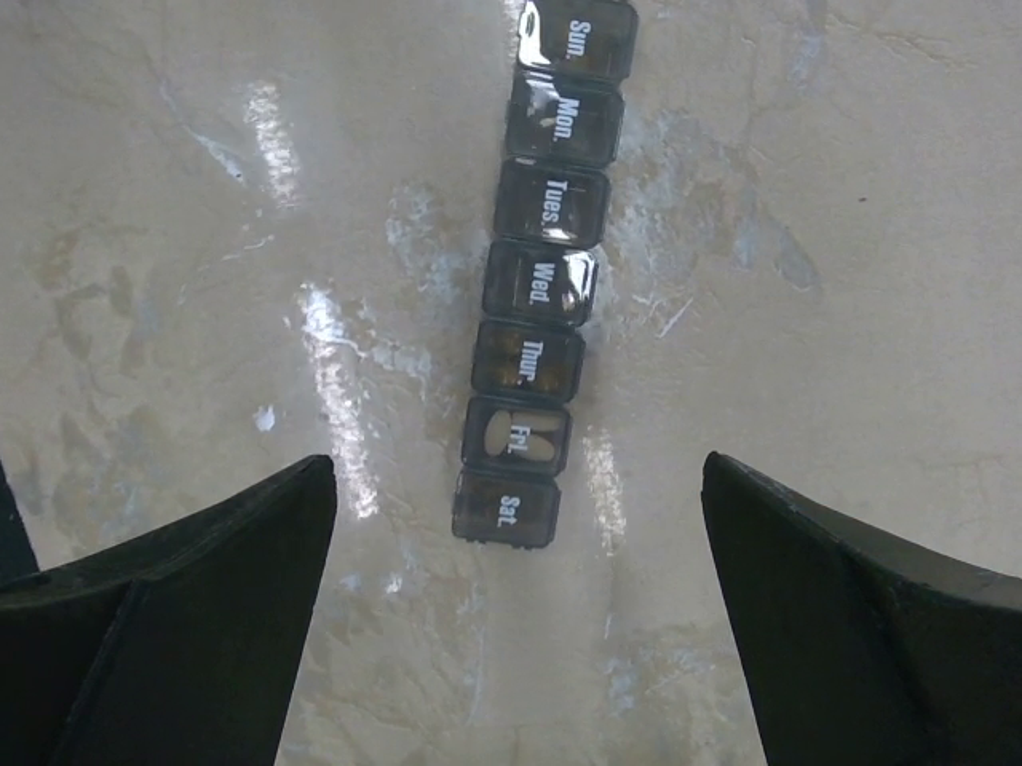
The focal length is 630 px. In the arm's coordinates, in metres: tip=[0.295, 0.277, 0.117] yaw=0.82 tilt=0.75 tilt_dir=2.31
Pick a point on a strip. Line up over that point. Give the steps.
Strip: pixel (543, 288)
Going straight down, the gripper lands at: (504, 412)
Error right in the picture: about 0.014 m
Error up in the picture: about 0.045 m
Picture right, in the arm's axes = (cos(yaw), sin(yaw)) = (cos(0.82), sin(0.82)) = (0.682, 0.731)
Picture up, in the arm's axes = (-sin(yaw), cos(yaw)) = (-0.731, 0.682)
Move = error right * picture right + error up * picture up = 0.014 * (0.682, 0.731) + 0.045 * (-0.731, 0.682) = (-0.023, 0.041) m
Target = tip + move = (0.295, 0.277) + (-0.023, 0.041) = (0.272, 0.318) m
Length of the move = sqrt((-0.023)^2 + 0.041^2) = 0.047 m
Already lined up (within 0.02 m)? 0.047 >= 0.02, so no
